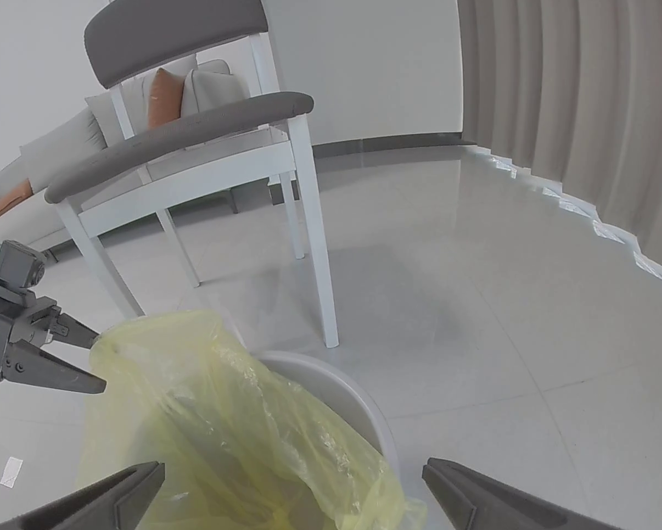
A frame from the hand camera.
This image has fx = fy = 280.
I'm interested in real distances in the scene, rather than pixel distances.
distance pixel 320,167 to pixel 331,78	0.57 m
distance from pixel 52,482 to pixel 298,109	0.81 m
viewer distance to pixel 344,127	1.83 m
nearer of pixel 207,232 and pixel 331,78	pixel 207,232
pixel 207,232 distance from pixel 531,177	1.63 m
